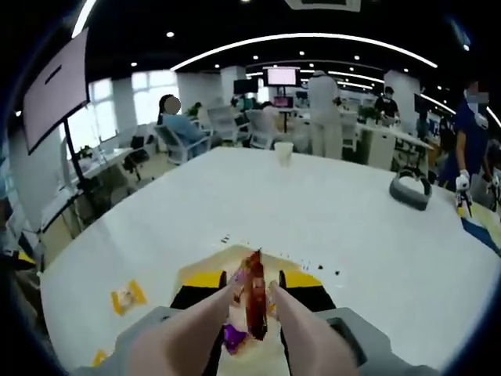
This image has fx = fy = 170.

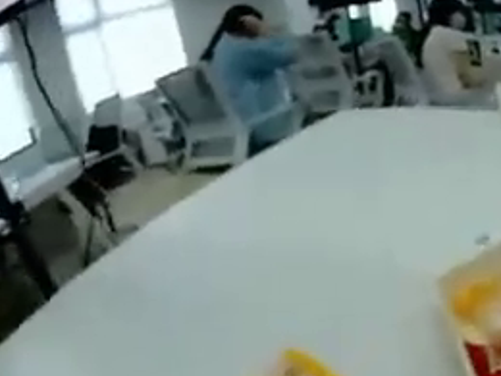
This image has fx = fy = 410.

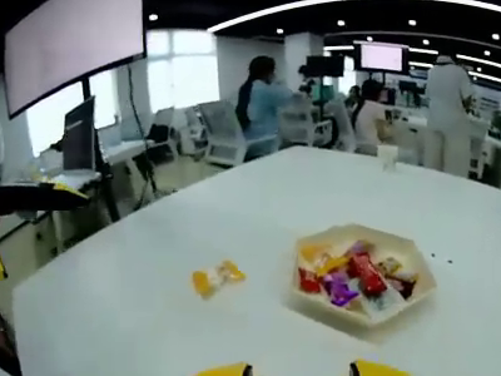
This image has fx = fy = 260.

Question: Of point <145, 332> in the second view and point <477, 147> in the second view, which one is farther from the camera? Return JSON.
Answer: {"value": "point <477, 147> in the second view"}

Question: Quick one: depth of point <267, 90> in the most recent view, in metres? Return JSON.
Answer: {"value_m": 2.00}

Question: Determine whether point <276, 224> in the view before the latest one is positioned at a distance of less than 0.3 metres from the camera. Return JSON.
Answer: {"value": false}

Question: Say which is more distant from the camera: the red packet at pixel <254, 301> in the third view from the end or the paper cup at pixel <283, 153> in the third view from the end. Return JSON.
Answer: {"value": "paper cup"}

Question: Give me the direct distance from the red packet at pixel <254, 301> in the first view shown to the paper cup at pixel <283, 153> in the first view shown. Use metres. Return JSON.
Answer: {"value_m": 0.60}

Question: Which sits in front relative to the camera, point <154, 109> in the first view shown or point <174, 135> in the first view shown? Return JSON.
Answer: {"value": "point <174, 135> in the first view shown"}

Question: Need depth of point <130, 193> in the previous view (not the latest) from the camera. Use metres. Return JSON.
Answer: {"value_m": 4.21}

